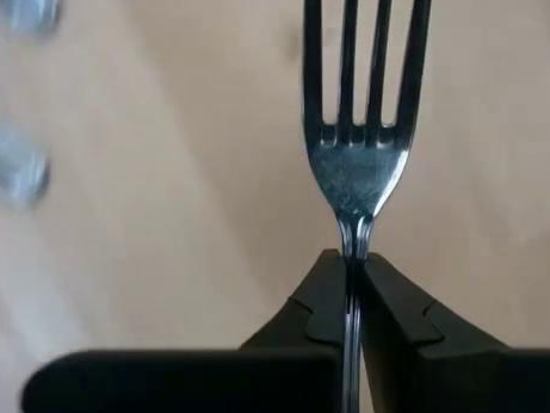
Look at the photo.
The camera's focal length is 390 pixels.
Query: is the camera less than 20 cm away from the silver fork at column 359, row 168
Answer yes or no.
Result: yes
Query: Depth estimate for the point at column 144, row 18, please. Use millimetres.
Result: around 153 mm
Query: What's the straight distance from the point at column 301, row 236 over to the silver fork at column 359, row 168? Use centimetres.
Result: around 6.1 cm
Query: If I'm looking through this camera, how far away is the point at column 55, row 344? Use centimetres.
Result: around 16.7 cm
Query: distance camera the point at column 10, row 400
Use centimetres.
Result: around 17.2 cm
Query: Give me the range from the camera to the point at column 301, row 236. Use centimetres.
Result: around 15.2 cm
